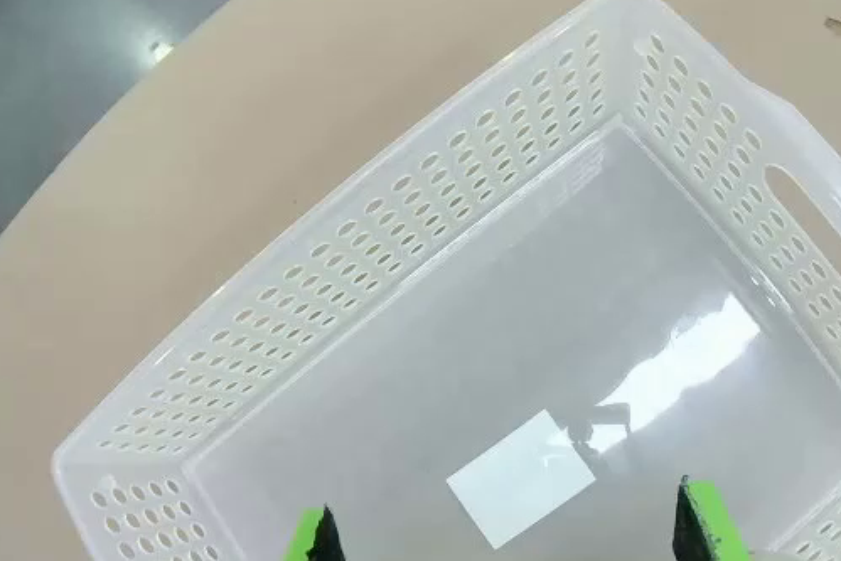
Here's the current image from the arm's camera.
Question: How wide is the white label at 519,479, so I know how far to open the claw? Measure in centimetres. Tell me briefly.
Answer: Maybe 3.7 cm.

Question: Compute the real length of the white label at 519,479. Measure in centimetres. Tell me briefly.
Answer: 5.2 cm or so.

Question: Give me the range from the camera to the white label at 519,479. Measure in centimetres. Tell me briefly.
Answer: 24.6 cm, roughly.

